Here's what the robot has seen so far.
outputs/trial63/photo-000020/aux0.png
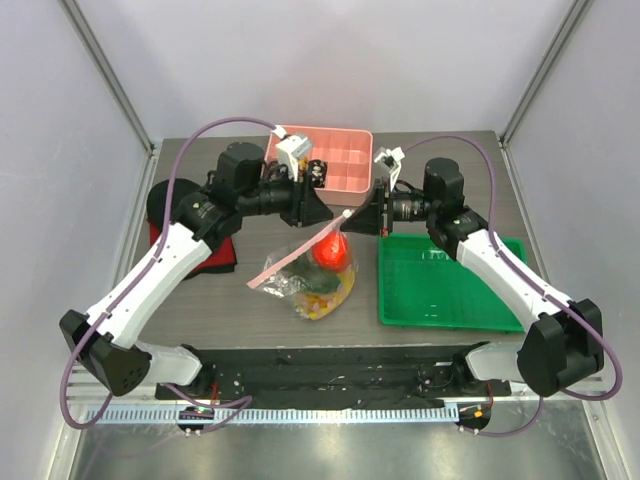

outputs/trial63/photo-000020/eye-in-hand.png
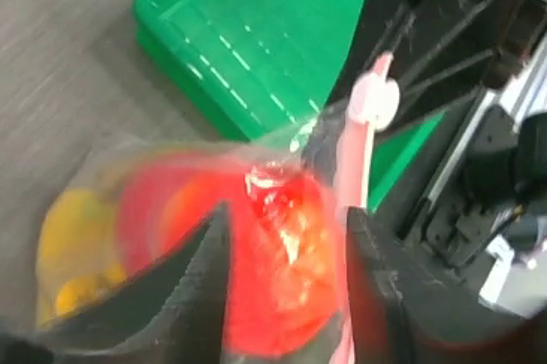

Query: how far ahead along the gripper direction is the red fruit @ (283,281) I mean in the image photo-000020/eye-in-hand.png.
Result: 0.9 cm.
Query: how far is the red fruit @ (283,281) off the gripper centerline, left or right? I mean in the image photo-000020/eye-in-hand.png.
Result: Left: 0.4 cm.
